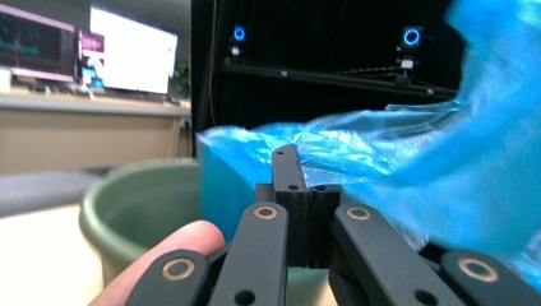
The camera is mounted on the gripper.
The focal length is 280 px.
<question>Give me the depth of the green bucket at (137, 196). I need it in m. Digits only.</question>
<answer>0.27</answer>
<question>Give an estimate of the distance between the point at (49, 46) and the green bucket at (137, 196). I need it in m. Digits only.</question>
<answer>2.01</answer>
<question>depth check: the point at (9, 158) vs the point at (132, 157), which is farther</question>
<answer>point at (132, 157)</answer>
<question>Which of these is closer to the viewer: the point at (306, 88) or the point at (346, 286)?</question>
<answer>point at (346, 286)</answer>
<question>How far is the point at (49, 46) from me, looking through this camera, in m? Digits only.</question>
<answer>1.69</answer>
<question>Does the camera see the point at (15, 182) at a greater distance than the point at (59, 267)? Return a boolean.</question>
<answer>True</answer>
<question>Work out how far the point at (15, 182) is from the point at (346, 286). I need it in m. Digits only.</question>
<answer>2.63</answer>
